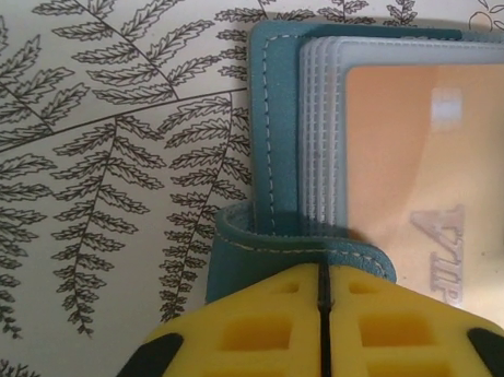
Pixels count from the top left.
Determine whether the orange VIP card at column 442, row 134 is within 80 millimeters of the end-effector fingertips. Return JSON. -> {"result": true}
